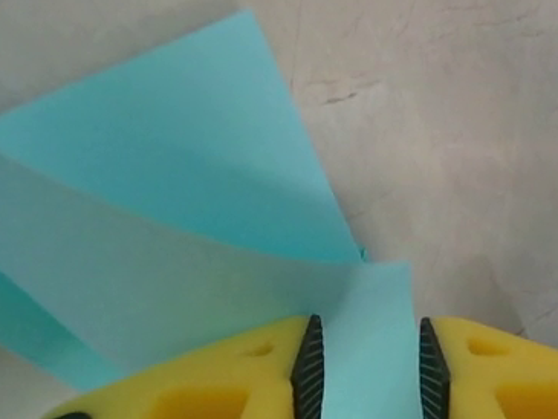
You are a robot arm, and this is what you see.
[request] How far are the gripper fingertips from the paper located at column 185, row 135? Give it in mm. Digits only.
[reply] 53
